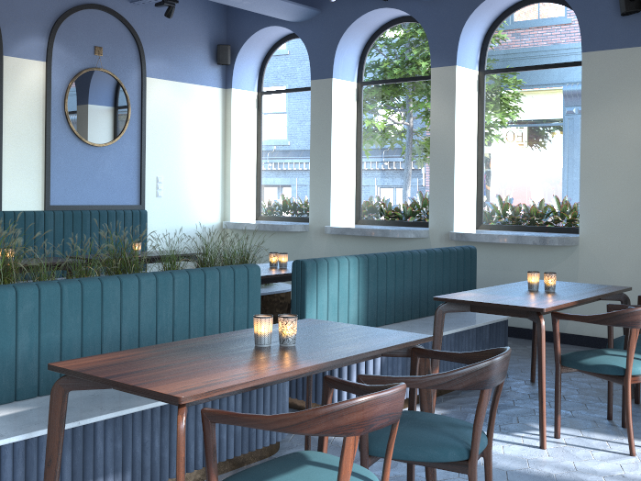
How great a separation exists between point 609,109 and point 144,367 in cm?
572

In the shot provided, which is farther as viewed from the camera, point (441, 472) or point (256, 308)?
point (256, 308)

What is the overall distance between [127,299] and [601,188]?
194 inches

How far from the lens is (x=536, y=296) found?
5.00m

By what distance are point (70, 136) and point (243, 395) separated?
5.37 metres

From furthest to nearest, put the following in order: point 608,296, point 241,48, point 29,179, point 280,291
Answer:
1. point 241,48
2. point 29,179
3. point 280,291
4. point 608,296

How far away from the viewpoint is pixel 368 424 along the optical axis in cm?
235

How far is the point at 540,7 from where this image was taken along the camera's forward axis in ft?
26.7

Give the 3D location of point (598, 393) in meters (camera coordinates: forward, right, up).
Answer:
(5.74, 1.93, -1.06)

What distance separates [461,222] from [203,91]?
3688mm

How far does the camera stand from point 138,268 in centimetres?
667

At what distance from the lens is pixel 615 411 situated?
526 centimetres

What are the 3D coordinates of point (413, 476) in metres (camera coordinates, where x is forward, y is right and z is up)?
(3.46, 0.39, -0.99)

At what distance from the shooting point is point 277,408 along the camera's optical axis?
4.23m

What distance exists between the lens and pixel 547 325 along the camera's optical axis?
7.73 m

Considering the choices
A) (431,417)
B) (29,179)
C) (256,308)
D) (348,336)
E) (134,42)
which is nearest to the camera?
(431,417)

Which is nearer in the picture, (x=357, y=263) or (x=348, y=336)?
(x=348, y=336)

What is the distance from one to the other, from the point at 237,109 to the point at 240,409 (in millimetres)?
6823

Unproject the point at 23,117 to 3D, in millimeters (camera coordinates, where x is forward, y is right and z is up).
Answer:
(8086, -2992, 1241)

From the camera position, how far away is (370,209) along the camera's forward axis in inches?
376

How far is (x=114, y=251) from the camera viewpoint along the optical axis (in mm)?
6768

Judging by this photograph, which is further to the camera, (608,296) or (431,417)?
(608,296)

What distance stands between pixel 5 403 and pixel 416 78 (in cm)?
659
